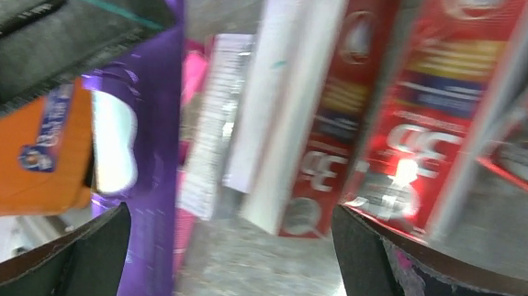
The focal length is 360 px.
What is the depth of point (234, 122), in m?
0.312
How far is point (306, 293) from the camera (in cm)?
29.1
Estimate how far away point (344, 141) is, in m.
0.261
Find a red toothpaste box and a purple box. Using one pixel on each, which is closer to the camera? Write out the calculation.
Red toothpaste box: at (466, 58), depth ~ 19.9 cm
Purple box: at (143, 79), depth ~ 14.8 cm
Compare the depths: 14.8 < 19.9
Answer: purple box
